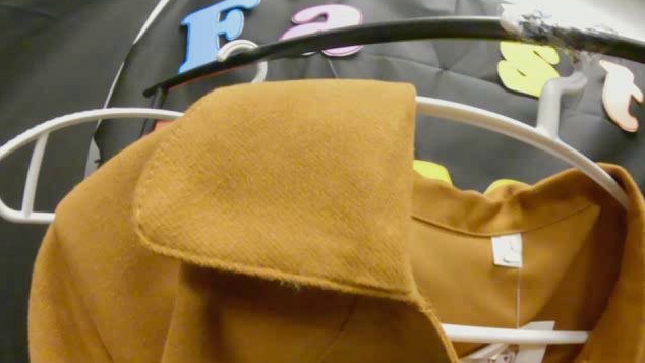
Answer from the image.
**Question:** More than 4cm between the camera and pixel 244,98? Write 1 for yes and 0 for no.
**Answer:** 1

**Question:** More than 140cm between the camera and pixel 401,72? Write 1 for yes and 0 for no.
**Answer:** 0

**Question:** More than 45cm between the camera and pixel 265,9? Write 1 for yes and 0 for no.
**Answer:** 1

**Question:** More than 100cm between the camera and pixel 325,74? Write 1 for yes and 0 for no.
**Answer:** 0

